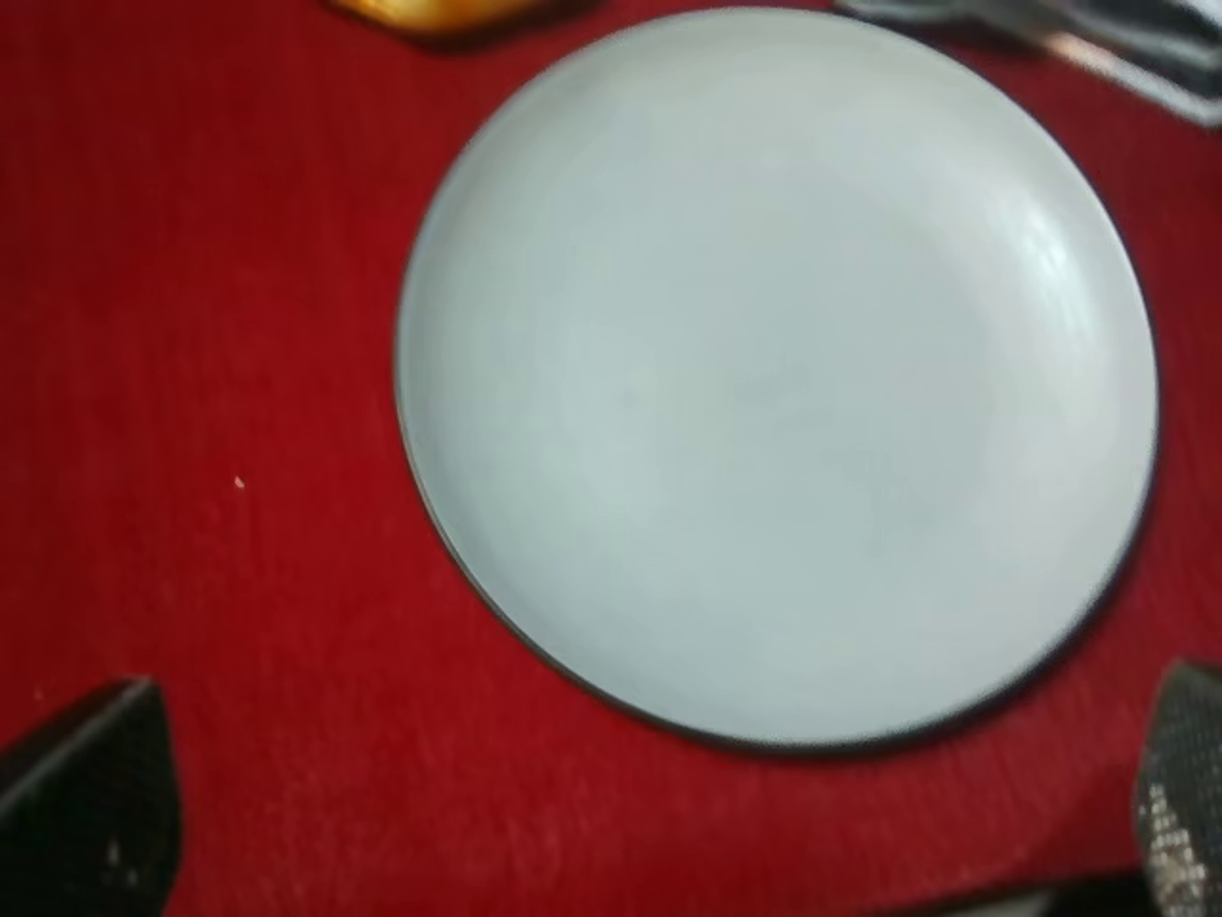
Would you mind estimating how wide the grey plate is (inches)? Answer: My estimate is 8.8 inches.
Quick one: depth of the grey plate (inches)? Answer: Estimated at 13.8 inches.
